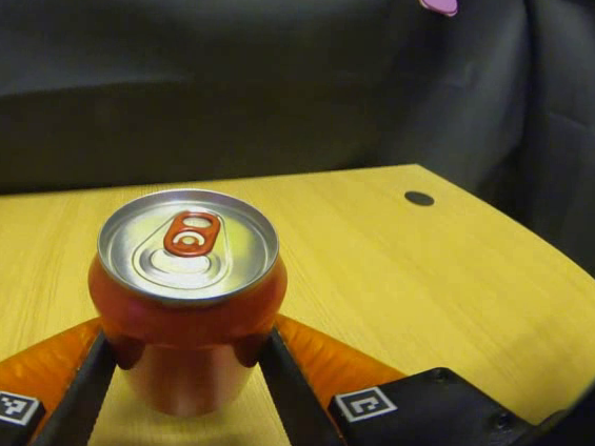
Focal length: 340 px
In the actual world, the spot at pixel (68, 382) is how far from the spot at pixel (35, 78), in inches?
16.5
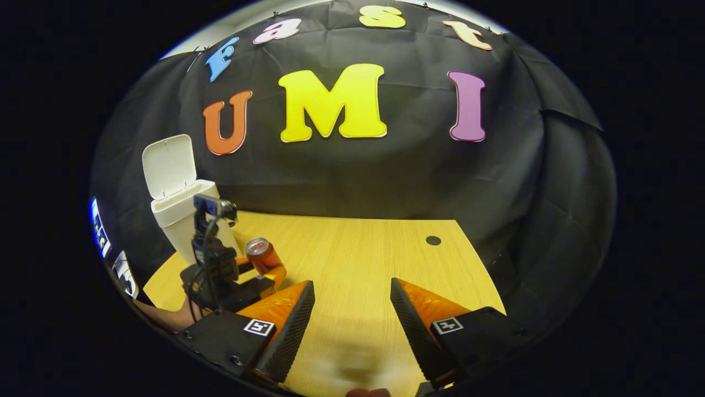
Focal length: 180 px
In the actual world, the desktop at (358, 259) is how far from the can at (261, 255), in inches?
11.8
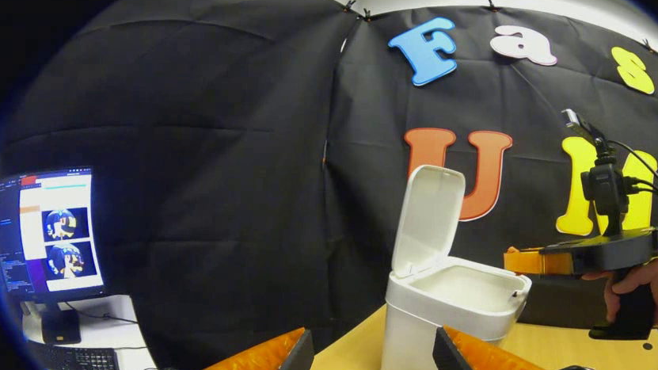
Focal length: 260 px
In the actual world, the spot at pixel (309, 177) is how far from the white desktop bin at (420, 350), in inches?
24.7
